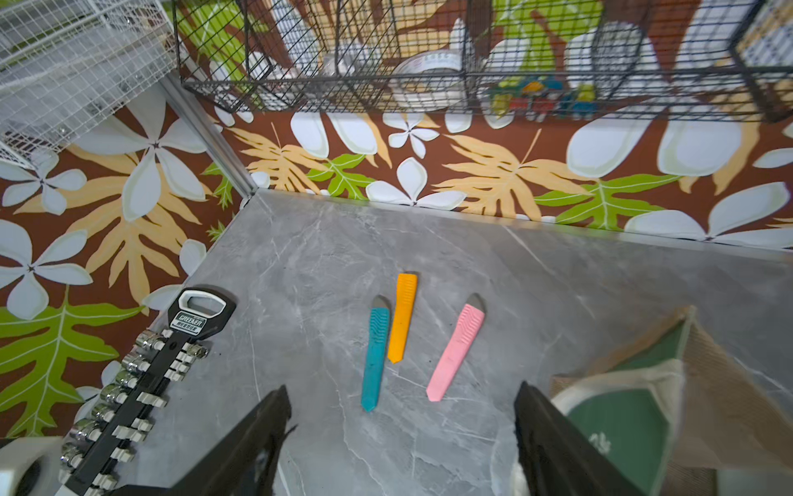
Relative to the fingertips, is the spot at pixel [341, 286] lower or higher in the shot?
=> Higher.
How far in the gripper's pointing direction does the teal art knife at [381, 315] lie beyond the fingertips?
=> 29.8 centimeters.
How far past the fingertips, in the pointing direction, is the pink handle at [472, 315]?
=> 27.8 centimeters.
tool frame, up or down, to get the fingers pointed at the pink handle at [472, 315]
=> Down.
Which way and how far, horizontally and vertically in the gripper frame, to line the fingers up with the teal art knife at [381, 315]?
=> Left by 2.5 centimeters and down by 20.9 centimeters.
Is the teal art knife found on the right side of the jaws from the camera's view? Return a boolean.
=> False
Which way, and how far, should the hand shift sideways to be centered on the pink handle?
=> Right by 11.7 centimeters.
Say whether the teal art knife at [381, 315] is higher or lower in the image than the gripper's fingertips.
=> Higher.
